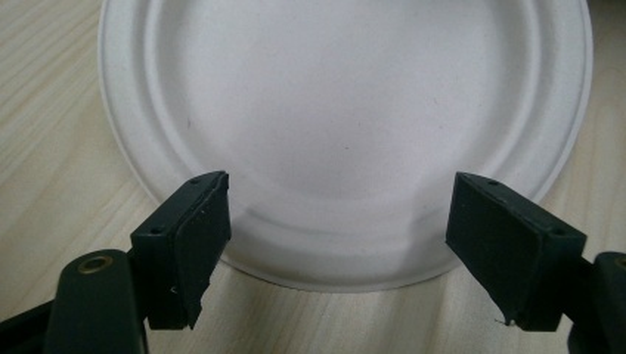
| pixel (x=191, y=213)/pixel (x=80, y=176) farther from lens | Pixel (x=80, y=176). |
| distance camera to pixel (x=262, y=193) | 102 mm. |
| distance between pixel (x=207, y=47) and pixel (x=262, y=193) | 67 mm. |
